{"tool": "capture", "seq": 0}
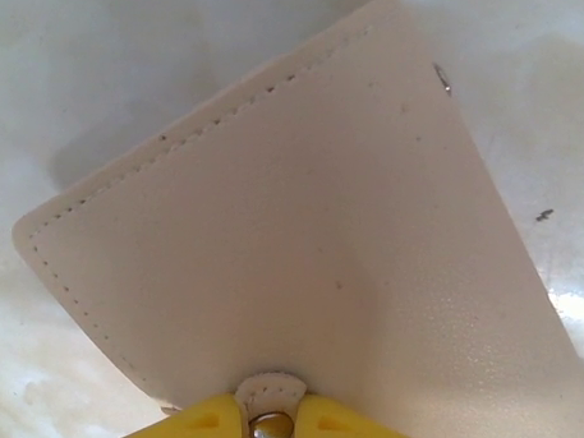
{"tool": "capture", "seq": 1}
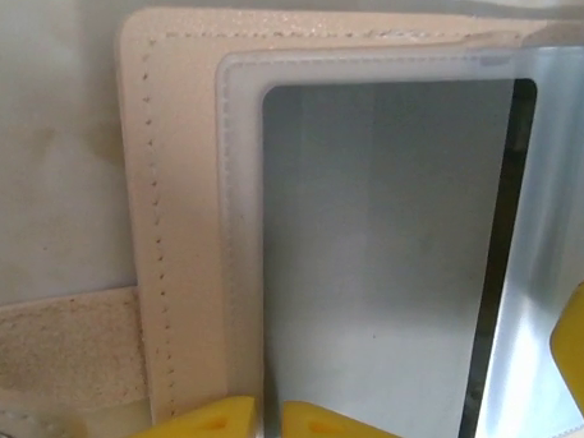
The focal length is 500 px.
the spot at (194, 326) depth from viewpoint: 8.3 centimetres
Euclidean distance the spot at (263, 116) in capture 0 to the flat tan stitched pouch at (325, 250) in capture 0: 2.4 centimetres
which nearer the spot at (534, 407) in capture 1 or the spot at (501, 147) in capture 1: the spot at (501, 147) in capture 1
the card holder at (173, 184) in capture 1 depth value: 7.5 centimetres
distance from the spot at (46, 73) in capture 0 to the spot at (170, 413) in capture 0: 6.8 centimetres
